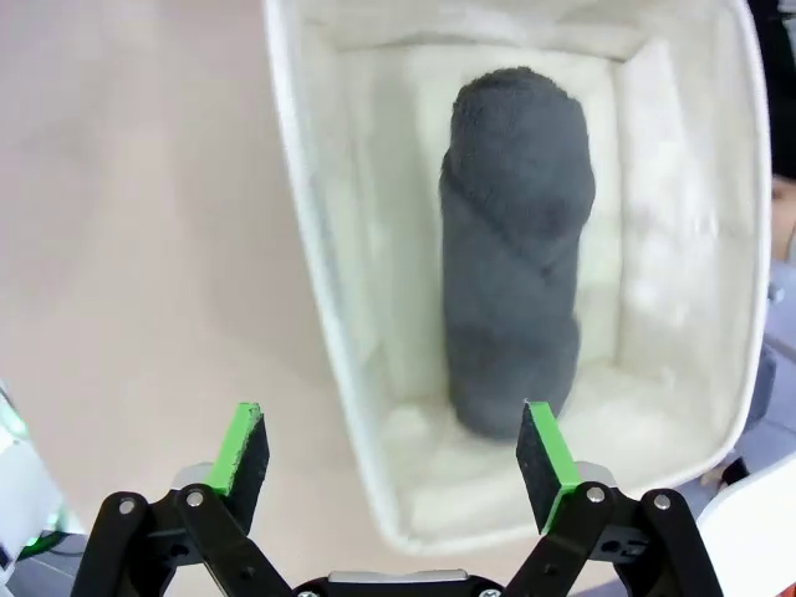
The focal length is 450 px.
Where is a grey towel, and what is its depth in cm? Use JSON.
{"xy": [516, 249], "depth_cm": 20.9}
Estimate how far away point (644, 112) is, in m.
0.238
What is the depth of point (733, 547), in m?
0.473
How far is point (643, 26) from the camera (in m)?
0.206
